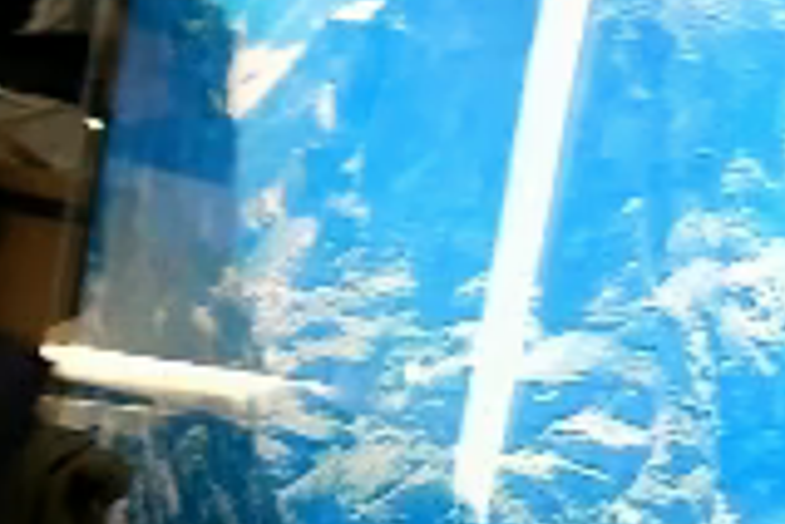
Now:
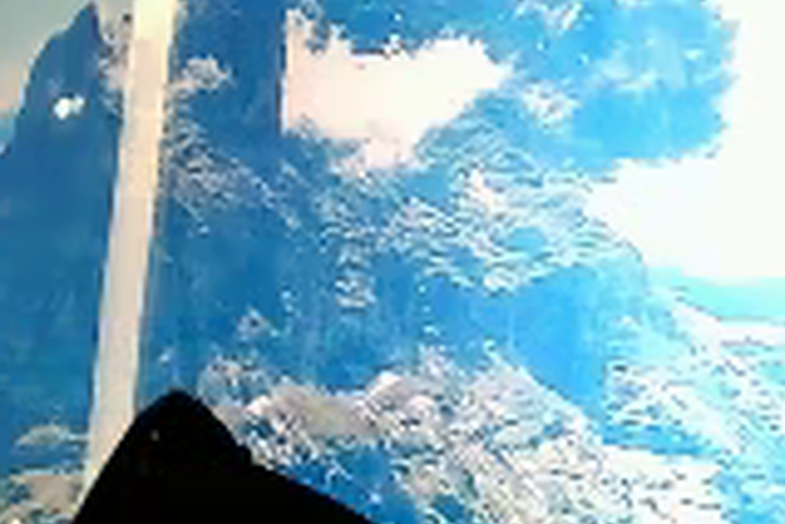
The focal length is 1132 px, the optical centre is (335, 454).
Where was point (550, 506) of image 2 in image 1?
out of view
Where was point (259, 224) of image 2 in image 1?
[764, 51]
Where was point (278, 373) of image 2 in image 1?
[771, 233]
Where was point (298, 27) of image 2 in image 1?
out of view
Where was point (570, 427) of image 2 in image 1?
out of view
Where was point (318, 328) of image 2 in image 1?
out of view
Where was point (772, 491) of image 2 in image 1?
out of view
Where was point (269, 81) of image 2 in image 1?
out of view
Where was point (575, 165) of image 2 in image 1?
out of view
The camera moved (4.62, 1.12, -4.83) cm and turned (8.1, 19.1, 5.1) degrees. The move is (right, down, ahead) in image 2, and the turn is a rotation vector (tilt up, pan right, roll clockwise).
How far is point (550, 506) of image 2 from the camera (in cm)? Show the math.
In image 1: out of view, so can't triangulate
Depth by eye: about 57.7 cm
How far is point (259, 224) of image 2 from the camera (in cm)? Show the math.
In image 1: (764, 51)
Lens distortion: small
Without the rotation = (764, 51) rotated by (-8.1, -19.1, -5.1) degrees = (333, 226)
Shift in x = 333 - 259 = 74 px
Pixels from centre = 333 - 335 = -2 px
Depth = (focal length * move right - pixels from centre * move ahead) / shift = (1132 * 4.62 - (-2) * (-4.83)) / 74 = (5229.84 - 9.66) / 74 = 5220.18 / 74 = 70.5 cm
